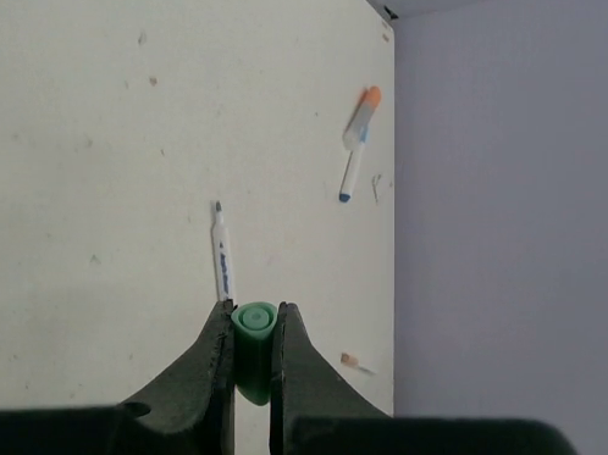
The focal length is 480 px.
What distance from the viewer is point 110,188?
28.5 centimetres

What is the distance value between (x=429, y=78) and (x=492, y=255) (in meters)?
0.311

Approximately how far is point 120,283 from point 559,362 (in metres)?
0.683

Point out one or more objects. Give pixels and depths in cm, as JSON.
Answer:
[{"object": "white uncapped pen", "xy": [224, 254], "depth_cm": 37.9}, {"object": "small green pen cap", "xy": [253, 333], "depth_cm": 12.0}, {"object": "orange cap", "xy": [371, 96], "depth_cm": 65.0}]

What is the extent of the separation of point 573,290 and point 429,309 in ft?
0.713

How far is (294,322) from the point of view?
0.122m

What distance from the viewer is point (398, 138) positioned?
829mm

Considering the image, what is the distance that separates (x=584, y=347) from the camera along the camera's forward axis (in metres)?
0.710

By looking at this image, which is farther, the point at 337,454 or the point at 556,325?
the point at 556,325

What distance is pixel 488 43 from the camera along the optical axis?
76.0 centimetres

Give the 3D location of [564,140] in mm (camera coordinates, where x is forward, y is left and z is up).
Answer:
(715, -388, 129)

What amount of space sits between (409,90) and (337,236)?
1.195 ft

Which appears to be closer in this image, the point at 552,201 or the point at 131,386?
the point at 131,386

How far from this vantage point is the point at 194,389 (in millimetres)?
80

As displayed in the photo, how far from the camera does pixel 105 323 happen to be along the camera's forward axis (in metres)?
0.284

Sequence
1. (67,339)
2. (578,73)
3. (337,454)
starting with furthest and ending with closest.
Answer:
1. (578,73)
2. (67,339)
3. (337,454)

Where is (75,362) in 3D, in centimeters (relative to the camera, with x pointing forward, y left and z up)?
(26.5, 13.0, -7.7)

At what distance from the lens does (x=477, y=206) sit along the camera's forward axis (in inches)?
30.41
